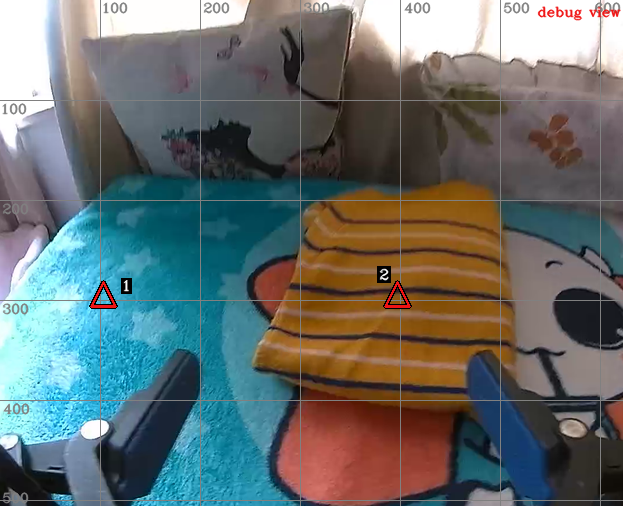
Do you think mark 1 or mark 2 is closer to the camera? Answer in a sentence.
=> Of mark 1 and mark 2, the one in front from the camera's view is mark 2.
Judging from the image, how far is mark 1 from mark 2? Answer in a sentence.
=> As the crow flies, mark 1 to mark 2 is 329 mm.
